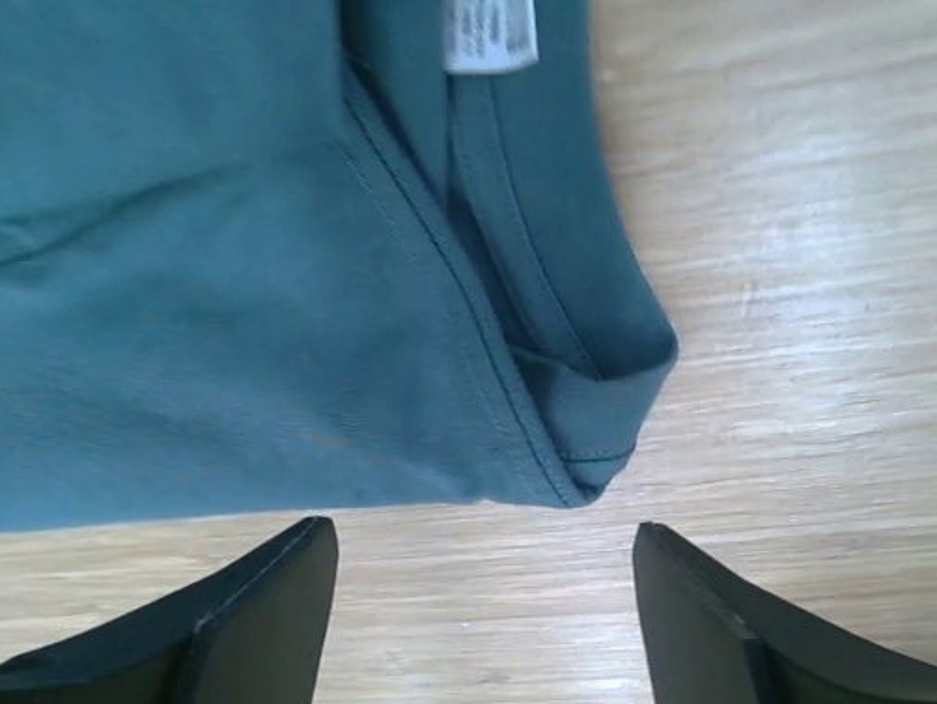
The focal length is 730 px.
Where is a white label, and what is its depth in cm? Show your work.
Position in the image: (491, 36)
Endpoints: (443, 37), (536, 37)
Size in pixels = 536 − 443 = 93 px
Physical size ≈ 1.9 cm
Depth = focal length × physical size ÷ size in pixels = 730 × 1.9 ÷ 93 = 14.9 cm
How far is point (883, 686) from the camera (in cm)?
6.3
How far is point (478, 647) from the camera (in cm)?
24.1
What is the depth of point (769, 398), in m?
0.186
